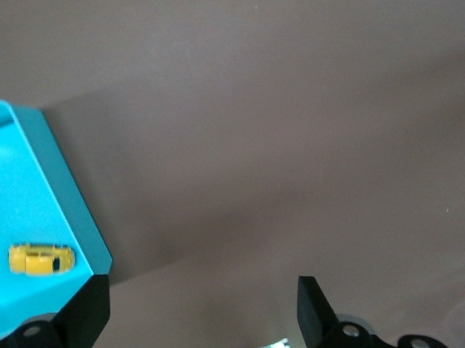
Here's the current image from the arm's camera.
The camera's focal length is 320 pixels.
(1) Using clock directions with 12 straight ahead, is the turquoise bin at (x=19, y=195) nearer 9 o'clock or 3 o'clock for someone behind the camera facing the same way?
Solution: 9 o'clock.
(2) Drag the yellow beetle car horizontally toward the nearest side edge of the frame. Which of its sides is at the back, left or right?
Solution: Right.
